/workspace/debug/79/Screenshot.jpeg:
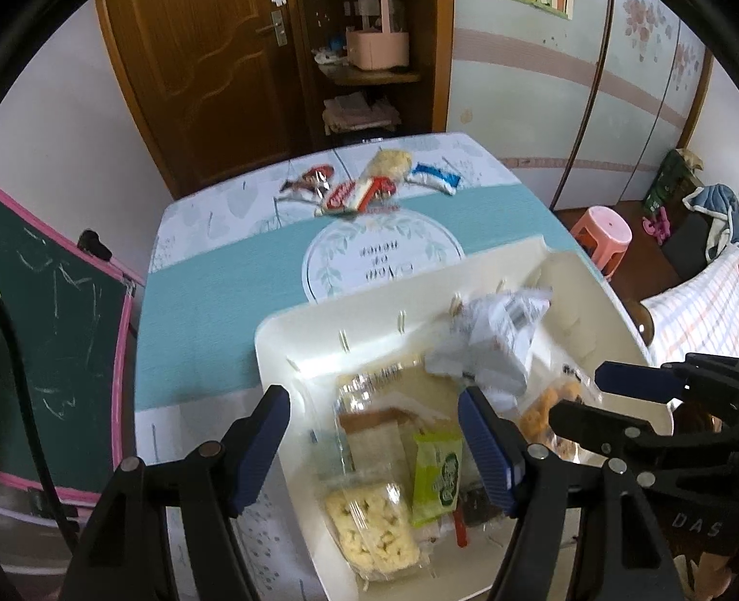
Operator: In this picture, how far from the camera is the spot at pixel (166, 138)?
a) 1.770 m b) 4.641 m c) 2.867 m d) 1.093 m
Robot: d
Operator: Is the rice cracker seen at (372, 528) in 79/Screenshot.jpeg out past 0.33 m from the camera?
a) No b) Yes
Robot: a
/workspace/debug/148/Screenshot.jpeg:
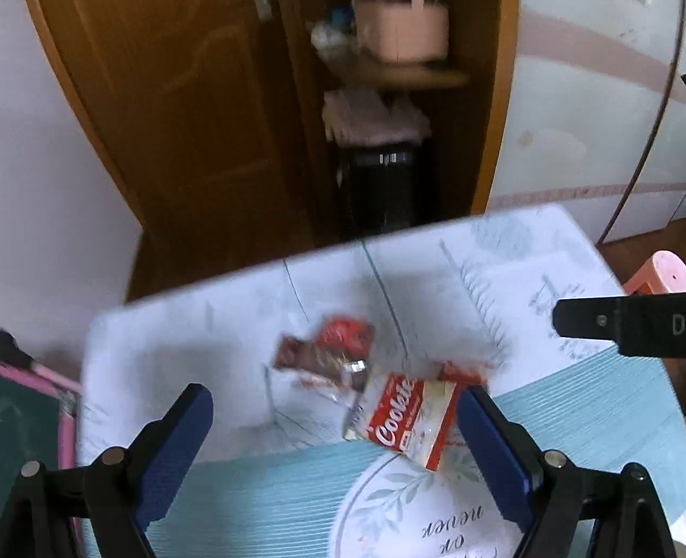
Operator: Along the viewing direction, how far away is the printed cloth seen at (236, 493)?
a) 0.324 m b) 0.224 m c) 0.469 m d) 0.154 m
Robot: b
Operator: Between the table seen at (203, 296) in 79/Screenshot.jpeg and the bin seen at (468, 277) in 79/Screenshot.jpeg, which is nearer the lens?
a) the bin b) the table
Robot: a
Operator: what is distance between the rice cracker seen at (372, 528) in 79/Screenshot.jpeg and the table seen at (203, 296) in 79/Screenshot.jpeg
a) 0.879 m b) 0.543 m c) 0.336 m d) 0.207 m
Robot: c
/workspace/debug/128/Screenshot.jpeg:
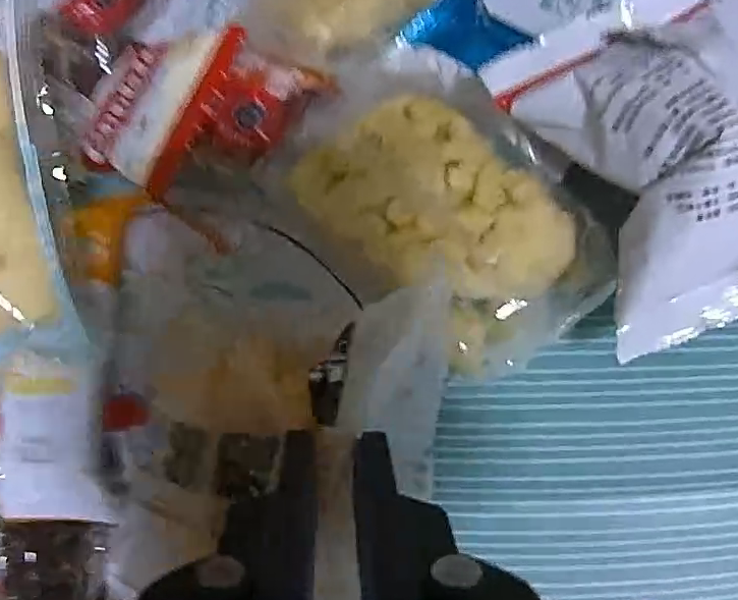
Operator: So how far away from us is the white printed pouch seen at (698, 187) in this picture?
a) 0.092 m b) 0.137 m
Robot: b
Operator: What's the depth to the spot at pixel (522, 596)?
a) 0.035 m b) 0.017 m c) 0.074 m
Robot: c
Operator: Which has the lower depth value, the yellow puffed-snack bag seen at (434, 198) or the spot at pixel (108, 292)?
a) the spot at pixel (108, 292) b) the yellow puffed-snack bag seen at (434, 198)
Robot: b
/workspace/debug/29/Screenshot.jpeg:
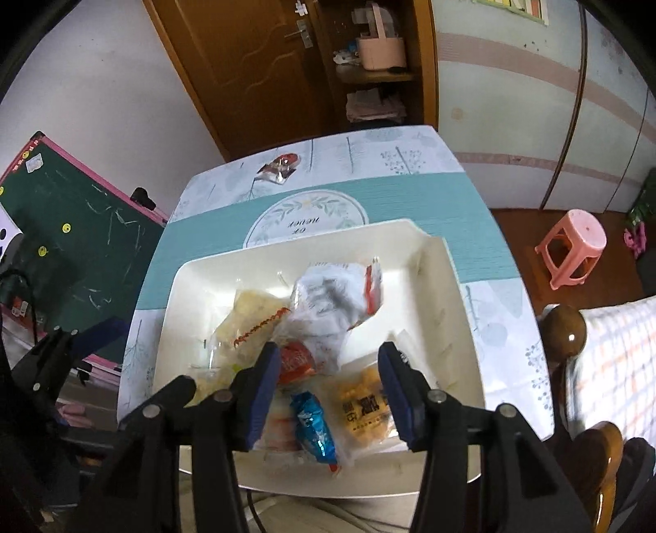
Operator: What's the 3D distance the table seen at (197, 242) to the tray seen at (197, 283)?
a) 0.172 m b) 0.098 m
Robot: a
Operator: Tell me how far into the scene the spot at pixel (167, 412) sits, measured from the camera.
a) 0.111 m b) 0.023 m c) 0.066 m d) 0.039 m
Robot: c
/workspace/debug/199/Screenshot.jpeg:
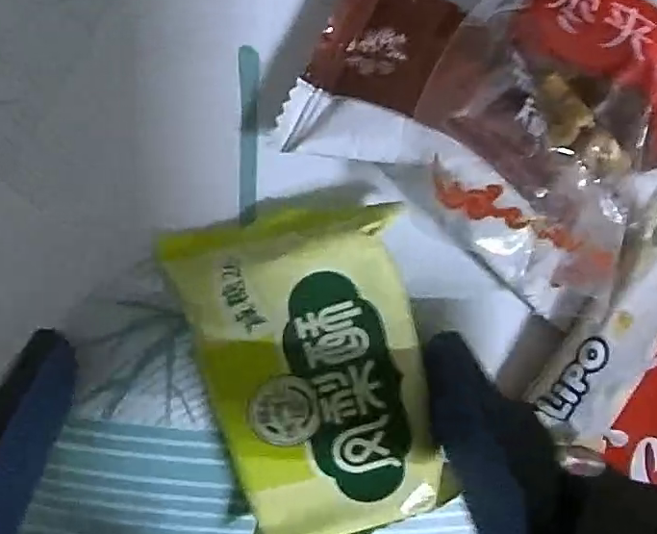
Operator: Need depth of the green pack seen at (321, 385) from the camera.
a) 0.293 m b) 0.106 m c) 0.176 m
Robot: b
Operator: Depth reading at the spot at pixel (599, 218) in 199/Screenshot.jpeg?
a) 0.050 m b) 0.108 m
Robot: b
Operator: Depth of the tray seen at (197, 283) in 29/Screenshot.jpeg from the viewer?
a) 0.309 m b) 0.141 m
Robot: a
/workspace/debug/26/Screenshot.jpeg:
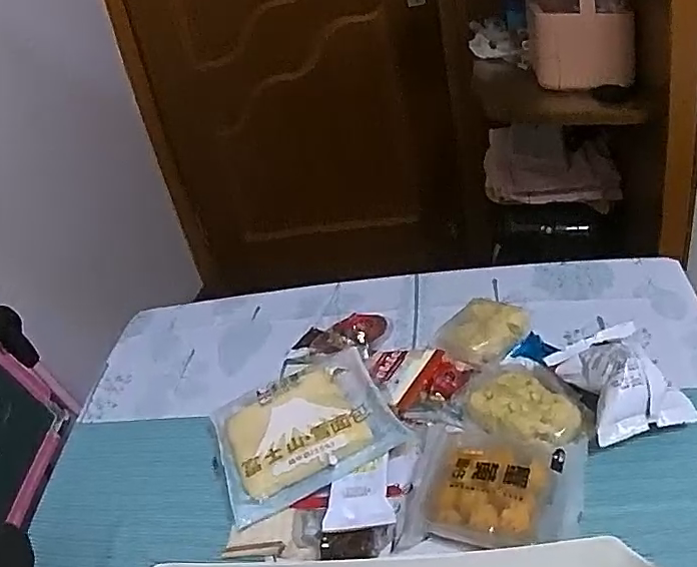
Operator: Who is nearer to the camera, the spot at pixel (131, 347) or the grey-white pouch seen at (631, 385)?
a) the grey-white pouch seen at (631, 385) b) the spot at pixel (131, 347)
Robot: a
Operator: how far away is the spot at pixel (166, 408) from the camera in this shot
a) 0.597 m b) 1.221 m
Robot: a
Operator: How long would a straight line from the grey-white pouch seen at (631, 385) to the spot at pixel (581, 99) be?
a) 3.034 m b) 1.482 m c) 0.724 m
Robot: c
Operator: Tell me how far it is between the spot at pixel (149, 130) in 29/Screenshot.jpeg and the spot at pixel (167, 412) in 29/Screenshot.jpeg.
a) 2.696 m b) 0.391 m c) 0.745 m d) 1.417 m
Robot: d
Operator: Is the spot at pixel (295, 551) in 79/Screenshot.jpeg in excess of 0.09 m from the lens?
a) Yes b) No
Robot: a
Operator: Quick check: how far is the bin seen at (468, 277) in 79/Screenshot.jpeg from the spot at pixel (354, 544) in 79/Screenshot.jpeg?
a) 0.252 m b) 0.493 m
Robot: a
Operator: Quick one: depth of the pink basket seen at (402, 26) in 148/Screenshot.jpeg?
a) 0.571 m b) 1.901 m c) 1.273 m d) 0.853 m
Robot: a
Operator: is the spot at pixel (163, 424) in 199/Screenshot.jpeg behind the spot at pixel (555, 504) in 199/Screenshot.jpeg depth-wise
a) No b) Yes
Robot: b
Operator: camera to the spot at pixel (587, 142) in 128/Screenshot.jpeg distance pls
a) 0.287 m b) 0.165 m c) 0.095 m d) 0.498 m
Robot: b
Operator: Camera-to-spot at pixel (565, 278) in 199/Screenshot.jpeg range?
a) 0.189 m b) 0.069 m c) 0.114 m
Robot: c
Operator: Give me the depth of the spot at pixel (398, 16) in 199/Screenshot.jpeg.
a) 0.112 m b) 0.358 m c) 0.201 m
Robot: a
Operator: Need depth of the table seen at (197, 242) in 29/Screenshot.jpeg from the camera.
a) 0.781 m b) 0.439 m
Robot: b
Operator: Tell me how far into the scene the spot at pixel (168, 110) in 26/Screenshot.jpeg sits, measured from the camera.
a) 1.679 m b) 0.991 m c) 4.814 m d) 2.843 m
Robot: a
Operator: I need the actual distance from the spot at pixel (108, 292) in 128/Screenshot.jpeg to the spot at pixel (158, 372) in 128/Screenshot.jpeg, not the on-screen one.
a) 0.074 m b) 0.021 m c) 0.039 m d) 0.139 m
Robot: c
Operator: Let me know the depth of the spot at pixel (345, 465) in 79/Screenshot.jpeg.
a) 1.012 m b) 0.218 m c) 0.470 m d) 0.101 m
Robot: b
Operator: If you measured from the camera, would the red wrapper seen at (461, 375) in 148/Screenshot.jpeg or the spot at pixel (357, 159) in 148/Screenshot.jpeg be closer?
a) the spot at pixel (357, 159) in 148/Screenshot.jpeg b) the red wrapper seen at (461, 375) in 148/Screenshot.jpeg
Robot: b
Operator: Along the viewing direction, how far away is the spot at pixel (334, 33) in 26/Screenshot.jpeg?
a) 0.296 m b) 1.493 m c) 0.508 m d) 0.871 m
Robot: b
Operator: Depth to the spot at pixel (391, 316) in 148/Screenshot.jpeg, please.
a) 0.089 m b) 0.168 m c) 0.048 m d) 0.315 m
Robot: d
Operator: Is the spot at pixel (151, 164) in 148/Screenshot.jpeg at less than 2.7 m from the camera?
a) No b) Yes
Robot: b
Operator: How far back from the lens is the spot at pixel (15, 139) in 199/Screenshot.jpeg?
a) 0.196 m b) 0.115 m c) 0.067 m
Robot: b
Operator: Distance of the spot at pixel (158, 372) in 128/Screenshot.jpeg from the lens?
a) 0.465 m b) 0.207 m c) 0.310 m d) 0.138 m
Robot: b
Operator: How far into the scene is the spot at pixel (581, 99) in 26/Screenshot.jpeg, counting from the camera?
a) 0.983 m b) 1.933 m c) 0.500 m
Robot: a
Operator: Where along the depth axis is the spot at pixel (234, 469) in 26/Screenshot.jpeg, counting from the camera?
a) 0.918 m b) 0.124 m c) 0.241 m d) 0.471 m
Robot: d
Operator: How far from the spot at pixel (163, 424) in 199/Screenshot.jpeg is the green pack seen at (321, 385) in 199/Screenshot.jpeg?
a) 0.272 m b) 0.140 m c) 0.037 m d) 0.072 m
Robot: c
